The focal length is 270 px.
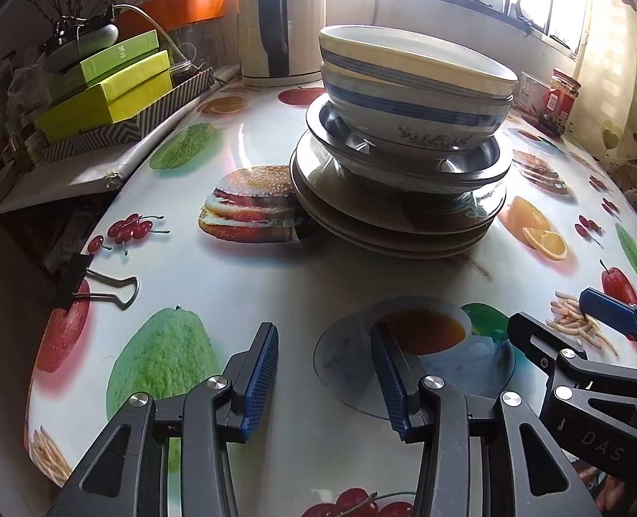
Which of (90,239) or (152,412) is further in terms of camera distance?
(90,239)

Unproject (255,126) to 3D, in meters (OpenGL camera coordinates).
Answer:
(-0.068, 0.142, -0.262)

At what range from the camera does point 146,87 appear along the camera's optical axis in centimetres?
28.8

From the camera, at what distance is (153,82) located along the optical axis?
0.30 metres

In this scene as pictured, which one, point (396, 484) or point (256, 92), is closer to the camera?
point (396, 484)

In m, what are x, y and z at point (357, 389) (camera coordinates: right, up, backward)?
(0.018, -0.060, -0.113)

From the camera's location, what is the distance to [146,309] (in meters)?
0.14

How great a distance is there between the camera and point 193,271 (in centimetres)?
15.2

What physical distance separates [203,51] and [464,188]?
0.61 m

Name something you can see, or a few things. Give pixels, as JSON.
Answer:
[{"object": "kettle", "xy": [280, 24]}, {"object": "red jar", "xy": [560, 99]}]

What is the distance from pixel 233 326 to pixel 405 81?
0.455ft

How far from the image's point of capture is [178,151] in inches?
9.41

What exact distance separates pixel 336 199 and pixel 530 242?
159mm

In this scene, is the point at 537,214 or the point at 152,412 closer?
the point at 152,412

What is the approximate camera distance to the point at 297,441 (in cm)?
9.8

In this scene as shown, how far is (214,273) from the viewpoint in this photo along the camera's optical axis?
152 mm

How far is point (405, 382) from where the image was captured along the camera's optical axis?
7.6cm

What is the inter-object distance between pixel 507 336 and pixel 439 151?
4.29 inches
